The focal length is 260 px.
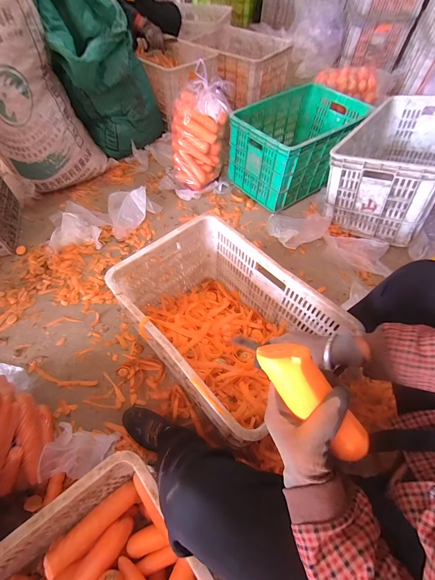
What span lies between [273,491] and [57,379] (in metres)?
0.714

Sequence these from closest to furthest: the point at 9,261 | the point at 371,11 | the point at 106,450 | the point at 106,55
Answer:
the point at 106,450, the point at 9,261, the point at 106,55, the point at 371,11

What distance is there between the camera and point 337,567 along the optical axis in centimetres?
21.9

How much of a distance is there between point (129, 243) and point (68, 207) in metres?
0.265

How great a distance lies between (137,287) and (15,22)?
979 millimetres

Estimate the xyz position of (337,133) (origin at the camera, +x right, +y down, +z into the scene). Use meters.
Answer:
(0.437, -0.559, 1.108)

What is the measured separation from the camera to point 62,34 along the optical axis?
1.138 meters

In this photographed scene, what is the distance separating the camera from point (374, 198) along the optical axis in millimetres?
982

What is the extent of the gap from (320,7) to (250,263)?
2338 mm

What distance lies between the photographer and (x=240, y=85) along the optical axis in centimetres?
160.5

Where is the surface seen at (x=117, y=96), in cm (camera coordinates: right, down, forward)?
(-43.2, -79.1, 121.4)

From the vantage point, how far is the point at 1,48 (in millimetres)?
938

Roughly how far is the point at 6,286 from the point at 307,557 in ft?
3.831

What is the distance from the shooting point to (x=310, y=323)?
0.685m

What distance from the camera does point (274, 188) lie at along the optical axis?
113.6cm

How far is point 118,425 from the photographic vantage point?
66.7 cm

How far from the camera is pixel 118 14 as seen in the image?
1.193 meters

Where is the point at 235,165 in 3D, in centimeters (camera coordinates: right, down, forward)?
(6.8, -52.1, 125.4)

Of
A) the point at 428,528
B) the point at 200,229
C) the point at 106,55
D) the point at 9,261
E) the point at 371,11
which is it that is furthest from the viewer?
the point at 371,11

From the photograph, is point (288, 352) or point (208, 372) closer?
point (288, 352)

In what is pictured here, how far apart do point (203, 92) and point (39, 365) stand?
3.822 ft

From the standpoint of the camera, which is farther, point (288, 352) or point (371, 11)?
point (371, 11)

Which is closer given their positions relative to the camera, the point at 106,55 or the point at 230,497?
the point at 230,497
